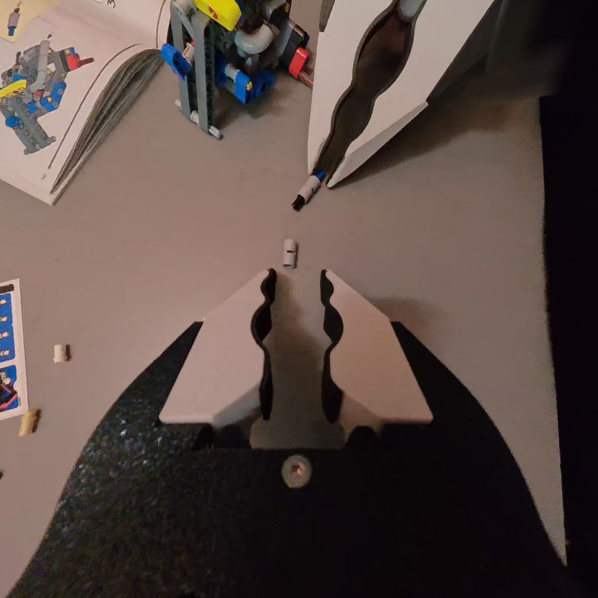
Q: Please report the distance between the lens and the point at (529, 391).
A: 14.6 cm.
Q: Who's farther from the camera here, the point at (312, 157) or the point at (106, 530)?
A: The point at (312, 157).
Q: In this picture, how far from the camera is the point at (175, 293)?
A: 15.3 cm.
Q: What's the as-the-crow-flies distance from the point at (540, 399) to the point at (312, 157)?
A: 19.6 cm.
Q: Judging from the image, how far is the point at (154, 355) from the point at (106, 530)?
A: 11.6 cm.
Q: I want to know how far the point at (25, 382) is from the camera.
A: 14.2 cm.
